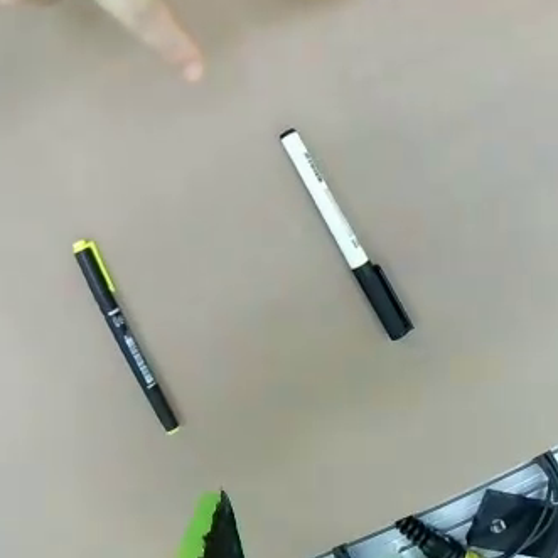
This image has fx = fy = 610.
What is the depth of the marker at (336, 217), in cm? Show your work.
Physical size: about 13.6 cm
Edges: (287, 130), (403, 334)
Size in pixels = sqrt((403 - 287)^2 + (334 - 130)^2) = 235 px
Depth = focal length * physical size / size in pixels = 610 * 13.6 / 235 = 35.3 cm
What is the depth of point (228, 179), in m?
0.344
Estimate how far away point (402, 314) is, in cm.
36.0
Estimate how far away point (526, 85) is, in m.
0.338
